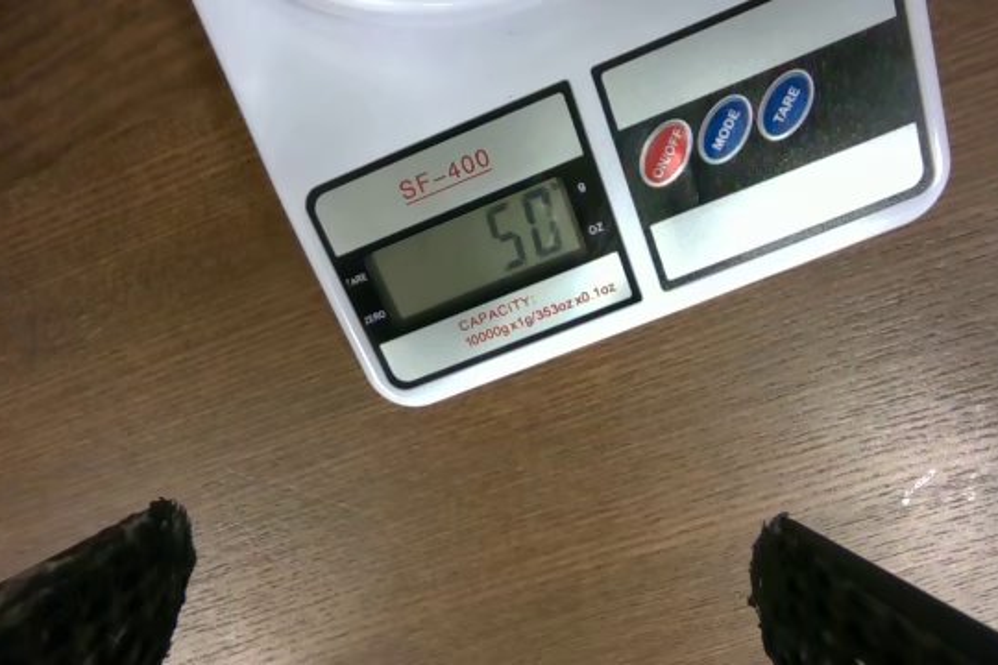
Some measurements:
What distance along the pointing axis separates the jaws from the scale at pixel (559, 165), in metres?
0.076 m forward.

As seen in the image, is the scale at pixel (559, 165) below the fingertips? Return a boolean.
False.

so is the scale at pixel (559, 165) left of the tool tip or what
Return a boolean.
false

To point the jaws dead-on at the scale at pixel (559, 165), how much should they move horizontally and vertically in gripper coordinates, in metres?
0.019 m right; 0.045 m up.

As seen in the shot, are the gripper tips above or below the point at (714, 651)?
Above.

